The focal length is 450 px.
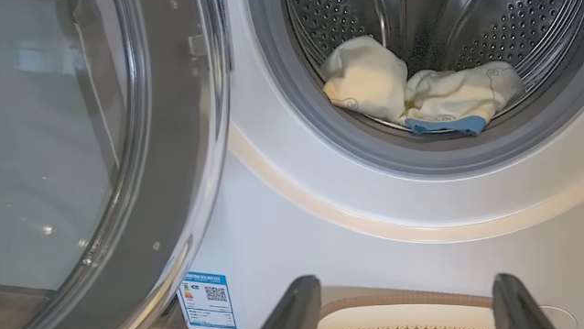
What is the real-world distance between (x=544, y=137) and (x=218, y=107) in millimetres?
315

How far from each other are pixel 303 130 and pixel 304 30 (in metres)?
0.11

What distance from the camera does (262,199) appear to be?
0.51m

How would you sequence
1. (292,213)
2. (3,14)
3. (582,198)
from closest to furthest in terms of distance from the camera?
1. (3,14)
2. (582,198)
3. (292,213)

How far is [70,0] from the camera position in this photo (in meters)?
0.29

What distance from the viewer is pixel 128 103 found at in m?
0.34

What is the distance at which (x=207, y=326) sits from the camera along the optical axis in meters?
0.66

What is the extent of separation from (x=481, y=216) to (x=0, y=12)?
43.1 cm

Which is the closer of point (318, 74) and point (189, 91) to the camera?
point (189, 91)

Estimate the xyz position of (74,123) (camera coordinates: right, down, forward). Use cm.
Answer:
(-13.2, -2.4, 32.3)

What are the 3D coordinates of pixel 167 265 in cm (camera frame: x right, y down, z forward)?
(-7.5, 6.2, 29.5)

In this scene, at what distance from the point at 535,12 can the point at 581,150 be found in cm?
16.3

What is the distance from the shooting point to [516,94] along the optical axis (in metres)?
0.50

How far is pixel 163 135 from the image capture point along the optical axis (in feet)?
1.08

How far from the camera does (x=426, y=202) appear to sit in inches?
19.14

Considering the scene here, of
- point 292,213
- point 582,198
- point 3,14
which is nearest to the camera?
point 3,14

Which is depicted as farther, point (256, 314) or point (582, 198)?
point (256, 314)

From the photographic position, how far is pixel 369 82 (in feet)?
1.67

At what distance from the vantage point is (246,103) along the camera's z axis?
479 mm

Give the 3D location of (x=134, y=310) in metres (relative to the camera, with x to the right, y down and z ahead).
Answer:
(-0.089, 0.084, 0.277)

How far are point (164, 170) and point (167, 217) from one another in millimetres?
32

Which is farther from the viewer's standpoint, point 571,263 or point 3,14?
point 571,263

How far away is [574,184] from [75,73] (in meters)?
0.44
